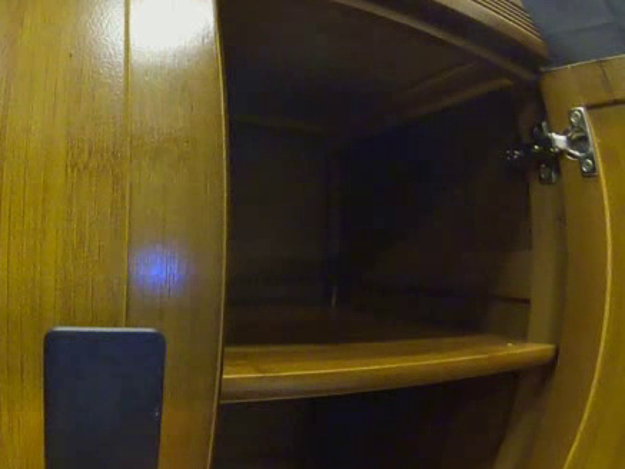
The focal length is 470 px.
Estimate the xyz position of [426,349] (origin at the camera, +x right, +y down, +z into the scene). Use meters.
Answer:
(0.074, 0.073, 0.268)

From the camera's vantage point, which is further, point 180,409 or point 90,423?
point 180,409

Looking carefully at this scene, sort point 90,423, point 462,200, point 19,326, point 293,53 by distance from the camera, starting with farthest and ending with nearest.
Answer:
1. point 462,200
2. point 293,53
3. point 19,326
4. point 90,423

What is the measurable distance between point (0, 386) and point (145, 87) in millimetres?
134

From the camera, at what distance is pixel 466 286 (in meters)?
0.401

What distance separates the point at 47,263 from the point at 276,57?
27.6cm

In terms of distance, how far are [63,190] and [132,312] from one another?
0.175 feet

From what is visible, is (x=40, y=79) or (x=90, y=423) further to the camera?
(x=40, y=79)

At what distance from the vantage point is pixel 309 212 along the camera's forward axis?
594 mm

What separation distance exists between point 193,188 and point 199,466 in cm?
11.5

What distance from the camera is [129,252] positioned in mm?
144

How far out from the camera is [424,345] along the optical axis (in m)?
0.283

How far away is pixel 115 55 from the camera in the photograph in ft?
0.492

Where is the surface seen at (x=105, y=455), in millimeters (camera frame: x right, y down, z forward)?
(-50, 66, 98)

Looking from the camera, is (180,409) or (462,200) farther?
(462,200)

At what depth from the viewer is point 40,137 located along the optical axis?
0.440 feet

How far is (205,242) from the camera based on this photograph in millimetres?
156

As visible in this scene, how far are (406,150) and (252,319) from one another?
0.269 meters

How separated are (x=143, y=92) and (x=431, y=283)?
1.178 ft

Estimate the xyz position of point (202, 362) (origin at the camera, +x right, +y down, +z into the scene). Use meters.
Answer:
(-0.036, 0.050, 0.150)

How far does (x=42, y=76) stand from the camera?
13.6 centimetres

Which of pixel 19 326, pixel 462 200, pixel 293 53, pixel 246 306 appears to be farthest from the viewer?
pixel 246 306

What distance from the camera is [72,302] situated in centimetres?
13.5
